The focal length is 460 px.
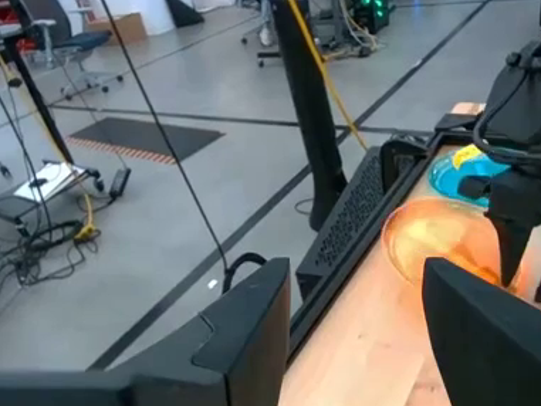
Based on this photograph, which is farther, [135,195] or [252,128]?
[252,128]

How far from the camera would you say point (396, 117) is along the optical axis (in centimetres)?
304.2

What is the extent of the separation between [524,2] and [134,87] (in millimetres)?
4417

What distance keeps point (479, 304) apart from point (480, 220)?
1.717ft

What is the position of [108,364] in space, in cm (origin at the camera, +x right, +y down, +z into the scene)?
(-58.0, 58.4, 171.9)

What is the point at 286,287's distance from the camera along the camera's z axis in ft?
0.311

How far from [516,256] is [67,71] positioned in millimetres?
5923

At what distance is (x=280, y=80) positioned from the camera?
4.240 metres

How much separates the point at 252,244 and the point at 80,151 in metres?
2.170

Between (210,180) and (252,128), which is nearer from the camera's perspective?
(210,180)

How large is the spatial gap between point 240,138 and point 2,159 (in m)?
1.773

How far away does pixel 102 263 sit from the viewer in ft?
7.576

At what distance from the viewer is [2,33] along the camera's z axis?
2406 millimetres

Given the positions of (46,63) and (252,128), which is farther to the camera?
(46,63)

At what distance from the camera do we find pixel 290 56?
1.675 meters

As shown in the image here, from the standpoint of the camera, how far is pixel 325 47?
15.675ft

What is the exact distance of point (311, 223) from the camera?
7.041 ft

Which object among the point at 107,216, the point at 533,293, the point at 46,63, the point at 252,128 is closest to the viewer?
the point at 533,293

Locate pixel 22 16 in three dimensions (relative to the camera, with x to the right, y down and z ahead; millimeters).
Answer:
(-1216, -922, 2387)

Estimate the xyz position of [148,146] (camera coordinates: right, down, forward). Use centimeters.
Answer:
(-88.2, -41.1, 347.6)

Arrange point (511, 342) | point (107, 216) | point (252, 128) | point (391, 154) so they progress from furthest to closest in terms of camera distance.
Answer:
point (252, 128) > point (107, 216) > point (391, 154) > point (511, 342)

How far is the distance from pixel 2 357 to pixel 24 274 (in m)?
0.541

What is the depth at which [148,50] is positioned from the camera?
624.6 centimetres
